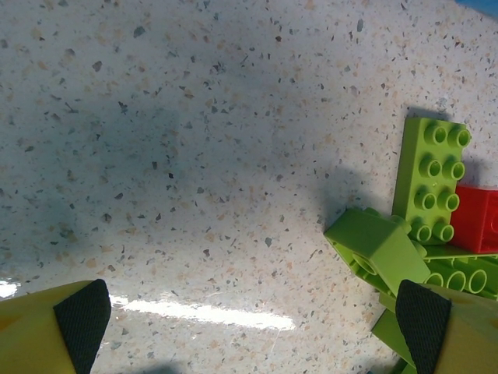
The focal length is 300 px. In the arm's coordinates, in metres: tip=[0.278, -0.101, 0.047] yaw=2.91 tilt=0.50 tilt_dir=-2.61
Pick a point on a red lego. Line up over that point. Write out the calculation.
Red lego: pixel (475, 221)
Spot straight below the gripper: (220, 256)
Gap right in the picture: about 0.125 m
Gap up in the picture: about 0.009 m
Picture right, in the arm's axes = (cos(yaw), sin(yaw)) = (cos(2.91), sin(2.91)) = (-0.973, 0.230)
Picture up, in the arm's axes = (-sin(yaw), cos(yaw)) = (-0.230, -0.973)
Move = gap right * picture right + gap up * picture up = 0.125 * (-0.973, 0.230) + 0.009 * (-0.230, -0.973) = (-0.124, 0.020) m
Target = tip + move = (0.278, -0.101) + (-0.124, 0.020) = (0.154, -0.081) m
Distance to move = sqrt((-0.124)^2 + 0.020^2) = 0.126 m
Lined up already (within 0.02 m)? 0.126 >= 0.02, so no
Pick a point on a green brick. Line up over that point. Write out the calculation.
Green brick: pixel (431, 167)
Spot straight below the gripper: (220, 256)
Gap right in the picture: about 0.106 m
Gap up in the picture: about 0.035 m
Picture right, in the arm's axes = (cos(yaw), sin(yaw)) = (cos(2.91), sin(2.91)) = (-0.973, 0.230)
Picture up, in the arm's axes = (-sin(yaw), cos(yaw)) = (-0.230, -0.973)
Move = gap right * picture right + gap up * picture up = 0.106 * (-0.973, 0.230) + 0.035 * (-0.230, -0.973) = (-0.111, -0.010) m
Target = tip + move = (0.278, -0.101) + (-0.111, -0.010) = (0.167, -0.111) m
Distance to move = sqrt((-0.111)^2 + (-0.010)^2) = 0.111 m
Lined up already (within 0.02 m)? 0.111 >= 0.02, so no
